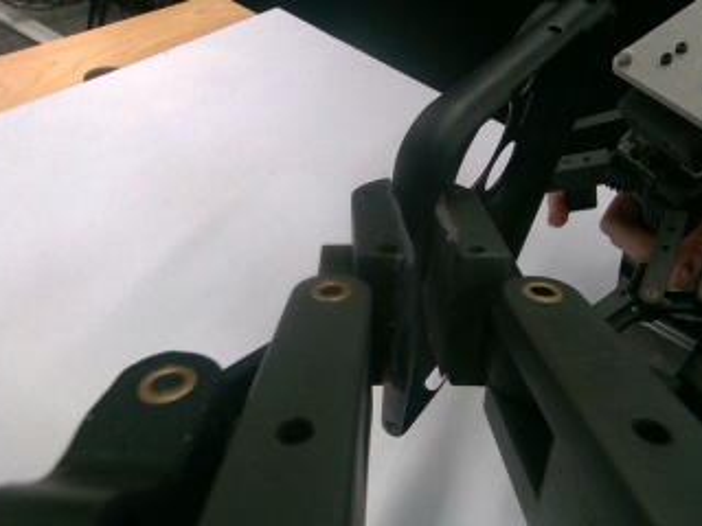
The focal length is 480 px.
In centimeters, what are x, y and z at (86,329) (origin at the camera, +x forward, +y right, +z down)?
(28.7, -15.5, 3.9)

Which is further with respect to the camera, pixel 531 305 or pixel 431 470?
pixel 431 470

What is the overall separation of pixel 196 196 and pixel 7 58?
26.7cm

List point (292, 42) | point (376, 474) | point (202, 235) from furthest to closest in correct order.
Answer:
1. point (292, 42)
2. point (202, 235)
3. point (376, 474)

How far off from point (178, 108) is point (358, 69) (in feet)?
0.737

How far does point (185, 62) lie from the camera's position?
494 millimetres

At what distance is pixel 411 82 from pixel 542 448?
1.841ft

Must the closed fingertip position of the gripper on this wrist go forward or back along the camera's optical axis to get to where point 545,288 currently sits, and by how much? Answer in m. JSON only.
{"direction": "back", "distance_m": 0.029}

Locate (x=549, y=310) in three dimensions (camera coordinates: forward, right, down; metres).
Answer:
(0.072, 0.031, 0.007)

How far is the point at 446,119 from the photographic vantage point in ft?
0.318

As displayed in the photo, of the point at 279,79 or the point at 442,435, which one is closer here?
the point at 442,435

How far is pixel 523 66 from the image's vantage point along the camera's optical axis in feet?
0.337

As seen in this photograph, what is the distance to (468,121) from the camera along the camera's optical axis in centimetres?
9.8

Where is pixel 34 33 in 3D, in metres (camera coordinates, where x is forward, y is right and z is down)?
(1.556, -1.001, -0.727)

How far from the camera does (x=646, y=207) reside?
0.235 m

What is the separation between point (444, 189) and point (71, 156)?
14.38 inches

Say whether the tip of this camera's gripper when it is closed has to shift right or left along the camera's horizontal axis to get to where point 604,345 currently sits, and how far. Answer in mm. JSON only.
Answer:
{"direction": "right", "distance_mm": 25}

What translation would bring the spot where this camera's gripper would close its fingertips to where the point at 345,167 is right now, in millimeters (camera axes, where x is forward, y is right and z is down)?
(334, -15, -84)

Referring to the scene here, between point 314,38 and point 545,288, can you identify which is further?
point 314,38

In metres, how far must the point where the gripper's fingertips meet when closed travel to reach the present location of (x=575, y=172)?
0.183

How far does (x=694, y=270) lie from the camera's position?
21.4 centimetres

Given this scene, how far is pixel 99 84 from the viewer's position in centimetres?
44.0

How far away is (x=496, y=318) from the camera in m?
0.080

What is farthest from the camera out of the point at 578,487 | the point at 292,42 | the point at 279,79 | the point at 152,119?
the point at 292,42

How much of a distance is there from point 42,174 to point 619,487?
1.340ft

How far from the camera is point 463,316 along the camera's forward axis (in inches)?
3.45

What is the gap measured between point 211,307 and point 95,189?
0.442 ft
